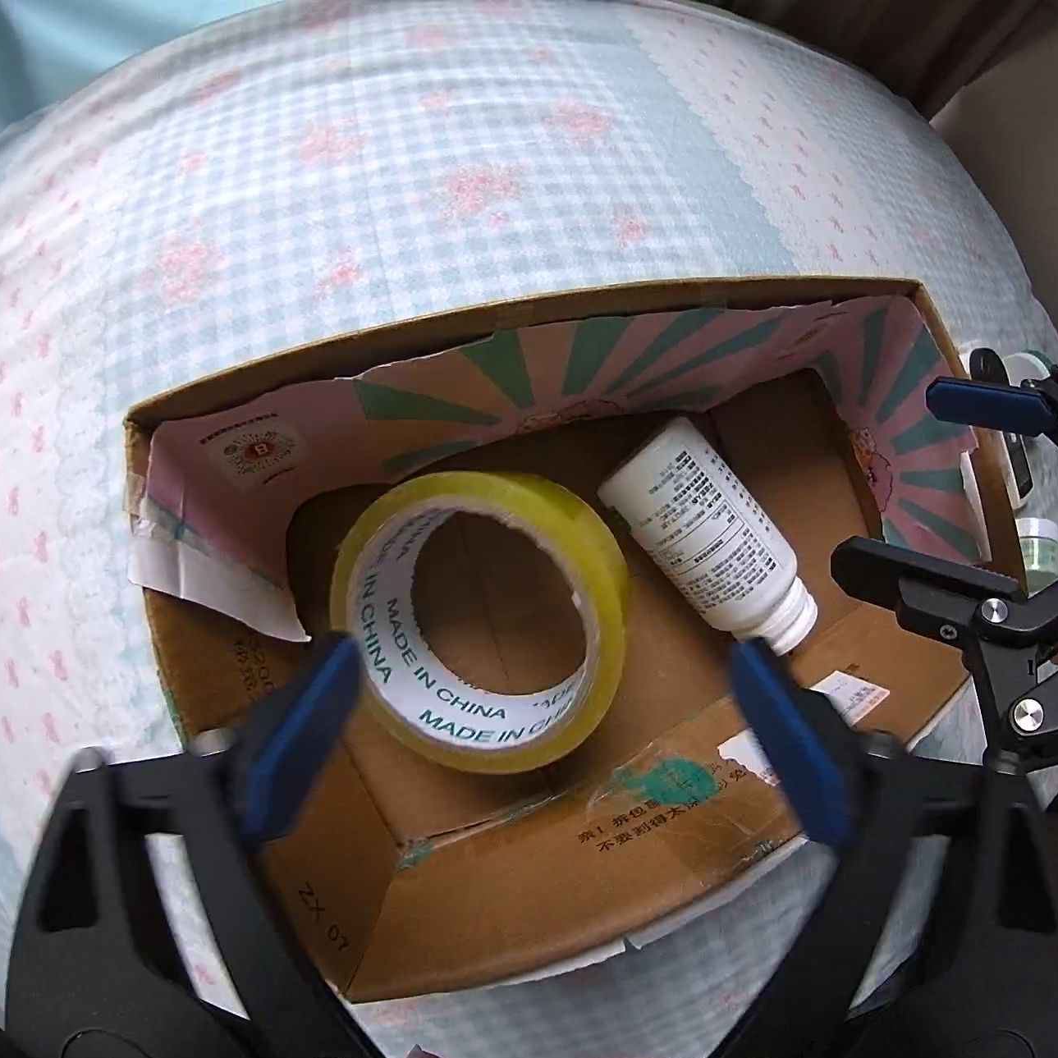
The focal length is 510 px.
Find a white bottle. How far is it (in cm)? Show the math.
Pixel: (707, 541)
Edges: (674, 585), (763, 508)
Span in pixels = √((763 − 674)² + (585 − 508)²) = 118 px
Actual span ≈ 4.8 cm
Distance = focal length × actual span / span in pixels = 510 × 4.8 / 118 = 20.7 cm
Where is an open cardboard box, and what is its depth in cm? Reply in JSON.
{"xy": [697, 854], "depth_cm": 11.9}
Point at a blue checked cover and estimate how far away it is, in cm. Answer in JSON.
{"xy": [383, 205], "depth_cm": 23.3}
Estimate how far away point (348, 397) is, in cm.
13.3
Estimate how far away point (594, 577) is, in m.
0.14
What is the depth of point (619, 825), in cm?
14.5
